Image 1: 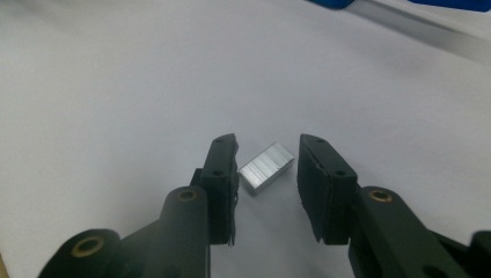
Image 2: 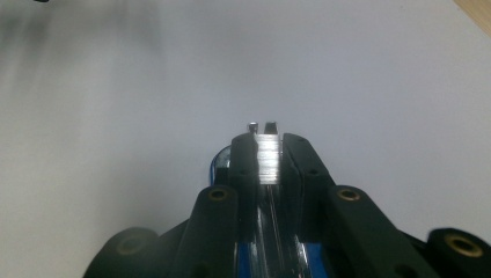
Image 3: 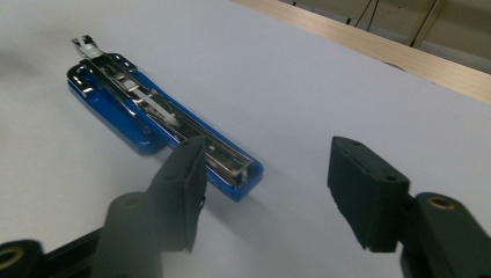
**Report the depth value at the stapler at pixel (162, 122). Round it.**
Roughly 17 cm.

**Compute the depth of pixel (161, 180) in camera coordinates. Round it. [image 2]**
I'd say 15 cm.

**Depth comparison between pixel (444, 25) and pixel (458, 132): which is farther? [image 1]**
It's pixel (444, 25).

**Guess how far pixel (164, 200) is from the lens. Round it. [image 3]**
Its depth is about 7 cm.

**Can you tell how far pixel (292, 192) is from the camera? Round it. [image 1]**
I'd estimate 12 cm.

